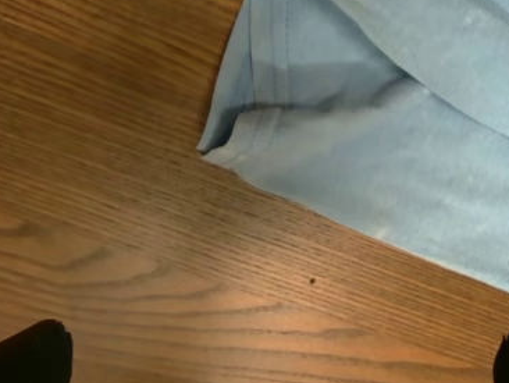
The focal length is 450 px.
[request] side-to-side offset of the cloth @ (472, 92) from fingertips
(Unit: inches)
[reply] right 3.1 in
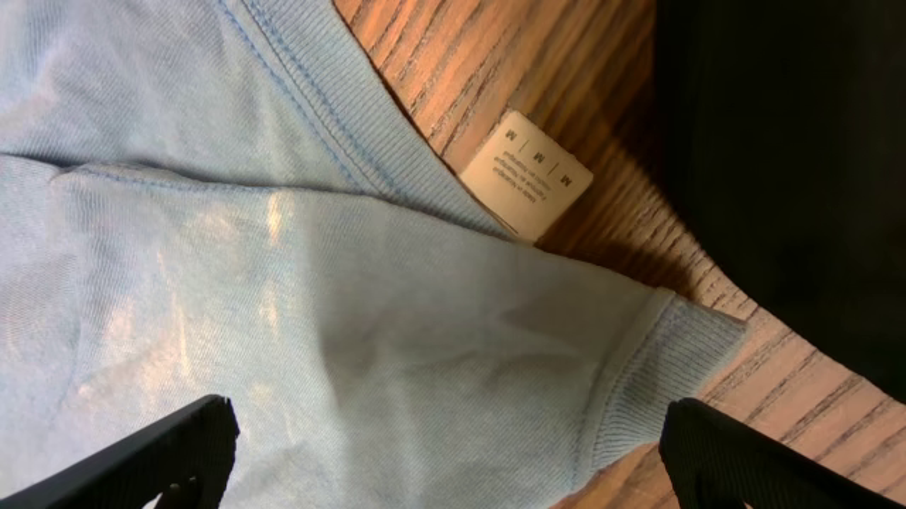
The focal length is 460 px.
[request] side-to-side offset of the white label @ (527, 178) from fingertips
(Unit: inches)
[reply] right 0.8 in
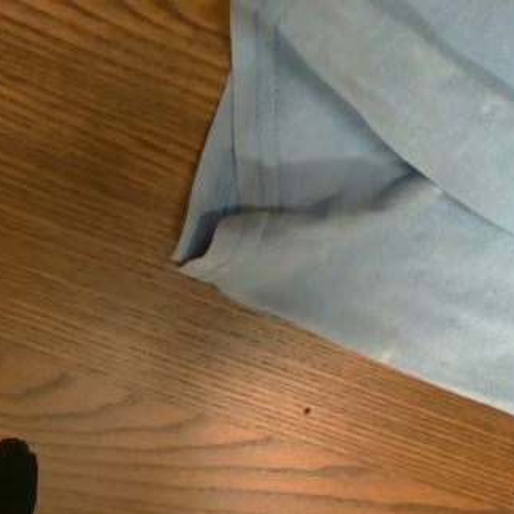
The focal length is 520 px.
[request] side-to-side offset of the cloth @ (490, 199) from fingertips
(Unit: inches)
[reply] right 3.0 in
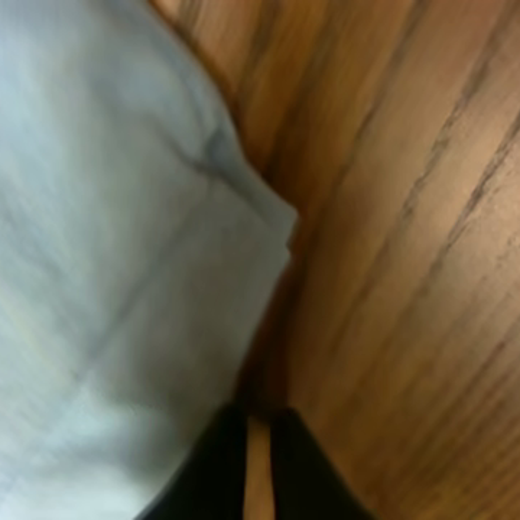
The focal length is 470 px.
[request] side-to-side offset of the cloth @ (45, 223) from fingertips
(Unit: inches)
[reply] left 1.5 in
